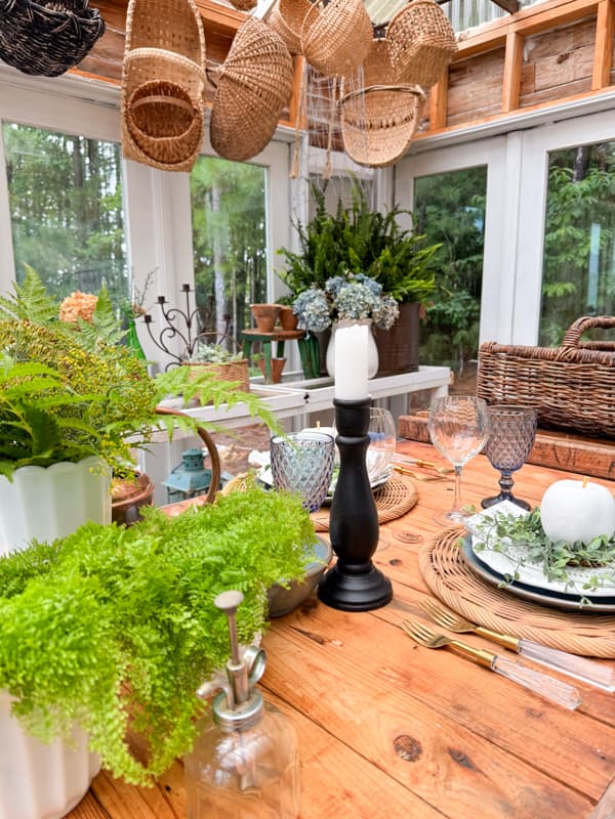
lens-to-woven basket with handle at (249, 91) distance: 2.0 m
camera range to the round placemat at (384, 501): 1.3 m
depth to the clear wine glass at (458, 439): 1.2 m
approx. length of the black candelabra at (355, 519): 0.3 m
